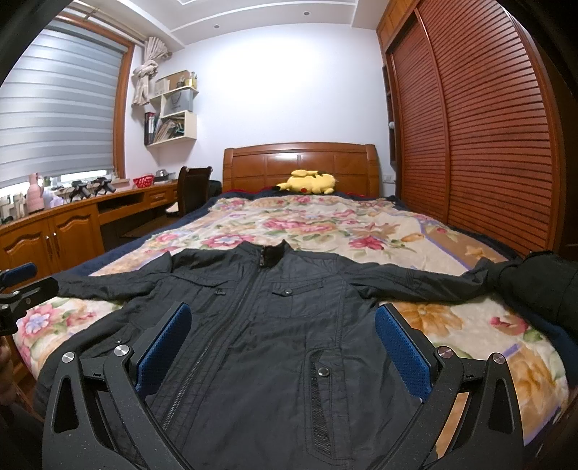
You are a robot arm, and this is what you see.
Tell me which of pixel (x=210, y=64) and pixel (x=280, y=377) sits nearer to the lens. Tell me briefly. Going with pixel (x=280, y=377).
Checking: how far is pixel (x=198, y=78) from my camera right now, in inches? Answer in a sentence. The depth is 73.4 inches.
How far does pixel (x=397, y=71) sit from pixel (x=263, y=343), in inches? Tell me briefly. 78.8 inches
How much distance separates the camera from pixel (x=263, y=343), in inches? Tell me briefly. About 11.4 inches.
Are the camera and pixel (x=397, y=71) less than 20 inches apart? nope
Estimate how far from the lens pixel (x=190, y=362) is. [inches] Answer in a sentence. The depth is 9.5 inches.
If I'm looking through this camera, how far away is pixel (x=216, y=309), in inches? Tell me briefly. Approximately 15.8 inches.
